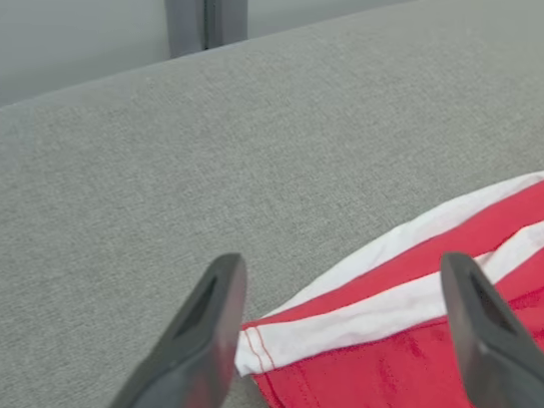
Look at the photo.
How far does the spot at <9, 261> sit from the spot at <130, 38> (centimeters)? 47 centimeters
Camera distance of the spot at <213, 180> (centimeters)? 31 centimeters
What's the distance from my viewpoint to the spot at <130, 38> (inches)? 27 inches
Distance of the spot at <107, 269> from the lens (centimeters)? 28 centimeters
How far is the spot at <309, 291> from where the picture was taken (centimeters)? 26 centimeters
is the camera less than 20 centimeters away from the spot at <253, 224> no
